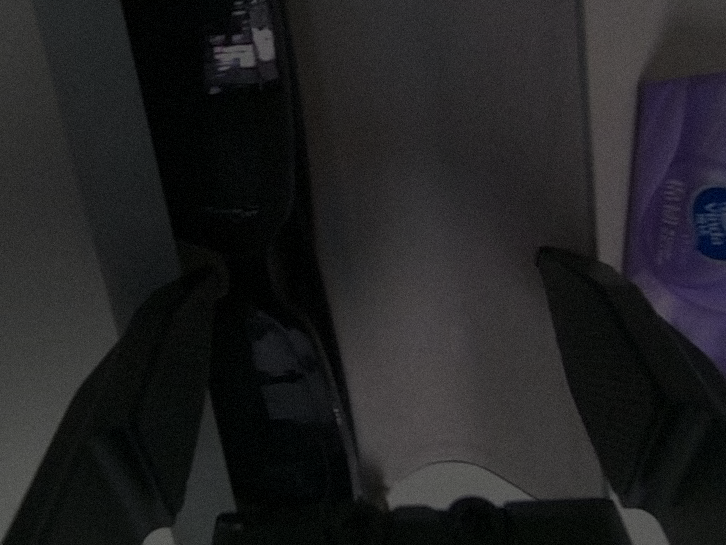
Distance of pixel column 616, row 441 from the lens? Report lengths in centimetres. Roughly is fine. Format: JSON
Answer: {"value_cm": 9}
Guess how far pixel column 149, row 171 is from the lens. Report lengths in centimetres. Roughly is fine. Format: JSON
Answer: {"value_cm": 11}
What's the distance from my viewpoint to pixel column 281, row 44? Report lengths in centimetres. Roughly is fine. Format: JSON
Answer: {"value_cm": 12}
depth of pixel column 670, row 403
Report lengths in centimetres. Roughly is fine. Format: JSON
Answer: {"value_cm": 8}
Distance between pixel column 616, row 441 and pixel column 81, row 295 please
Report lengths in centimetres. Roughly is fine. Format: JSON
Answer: {"value_cm": 12}
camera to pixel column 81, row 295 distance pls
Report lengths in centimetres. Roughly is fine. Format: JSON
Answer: {"value_cm": 14}
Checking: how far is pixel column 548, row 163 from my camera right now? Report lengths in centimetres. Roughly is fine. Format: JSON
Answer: {"value_cm": 12}
